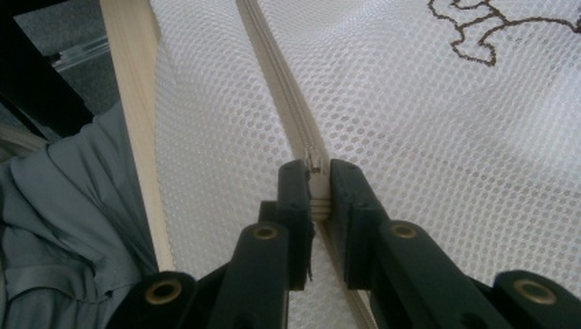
Estimate the camera's range to pixel (272, 87). In metres, please. Number only. 0.146
nearer the camera? pixel (117, 61) or pixel (574, 154) pixel (574, 154)
Tell me the distance from the viewpoint to pixel (337, 184). In metres, please. Number only. 0.091
closer one? pixel (558, 224) / pixel (363, 221) pixel (363, 221)
Where along the depth axis is pixel (476, 222), counting from the camera? In metres, please. Number only. 0.138
Not the pixel distance, the real one: how far is pixel (558, 224) from pixel (337, 184)? In metres, please. Number only. 0.116
Pixel (272, 87) and pixel (117, 61): distance? In metres, please. Number only. 0.159
